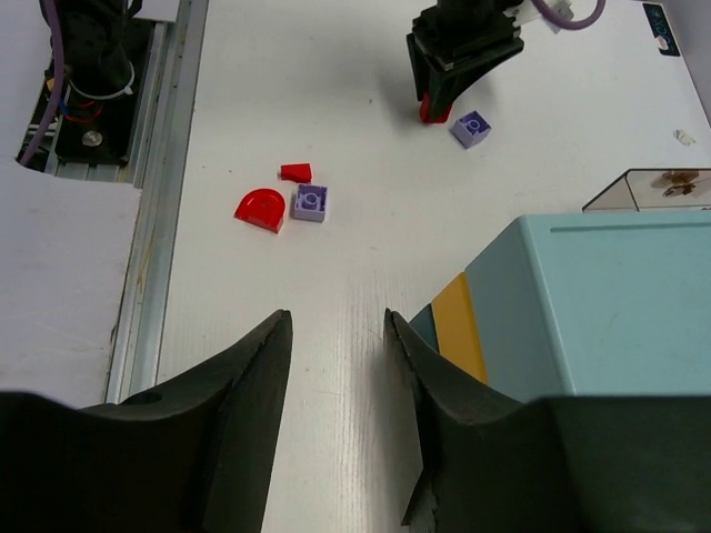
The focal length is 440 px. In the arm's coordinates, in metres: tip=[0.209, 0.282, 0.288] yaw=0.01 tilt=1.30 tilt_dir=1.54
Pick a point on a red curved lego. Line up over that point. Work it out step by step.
Red curved lego: at (262, 208)
Where the gripper would land: (298, 407)
Error right in the picture: about -0.050 m
Error up in the picture: about 0.195 m
Picture right, in the arm's axes = (cos(yaw), sin(yaw)) = (cos(0.01), sin(0.01)) = (1.000, 0.010)
Picture up, in the arm's axes = (-sin(yaw), cos(yaw)) = (-0.010, 1.000)
Move = error right * picture right + error up * picture up = -0.050 * (1.000, 0.010) + 0.195 * (-0.010, 1.000) = (-0.052, 0.195) m
Target = tip + move = (0.209, 0.282) + (-0.052, 0.195) = (0.157, 0.477) m
Length of the move = sqrt((-0.052)^2 + 0.195^2) = 0.202 m
Lined up to begin with (within 0.02 m)? 0.202 >= 0.02, so no
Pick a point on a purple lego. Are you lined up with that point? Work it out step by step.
Purple lego: at (470, 130)
Where the gripper would land: (298, 407)
Error right in the picture: about 0.183 m
Error up in the picture: about 0.321 m
Picture right, in the arm's axes = (cos(yaw), sin(yaw)) = (cos(0.01), sin(0.01)) = (1.000, 0.010)
Picture up, in the arm's axes = (-sin(yaw), cos(yaw)) = (-0.010, 1.000)
Move = error right * picture right + error up * picture up = 0.183 * (1.000, 0.010) + 0.321 * (-0.010, 1.000) = (0.180, 0.323) m
Target = tip + move = (0.209, 0.282) + (0.180, 0.323) = (0.389, 0.605) m
Length of the move = sqrt(0.180^2 + 0.323^2) = 0.370 m
Lined up (within 0.02 m)? 0.370 >= 0.02, so no
